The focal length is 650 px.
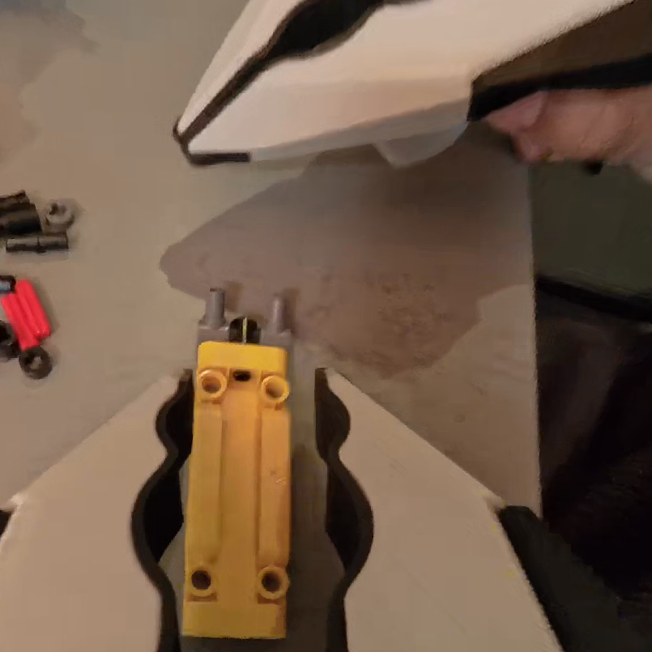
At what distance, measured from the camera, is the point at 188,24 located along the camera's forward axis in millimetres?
228

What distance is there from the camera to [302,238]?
0.200 m

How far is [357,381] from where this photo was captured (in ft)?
0.594

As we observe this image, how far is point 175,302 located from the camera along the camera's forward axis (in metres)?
0.178

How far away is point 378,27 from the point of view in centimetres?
15.4

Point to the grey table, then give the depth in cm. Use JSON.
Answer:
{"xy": [367, 254], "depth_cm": 20.3}

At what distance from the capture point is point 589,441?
1.030 feet
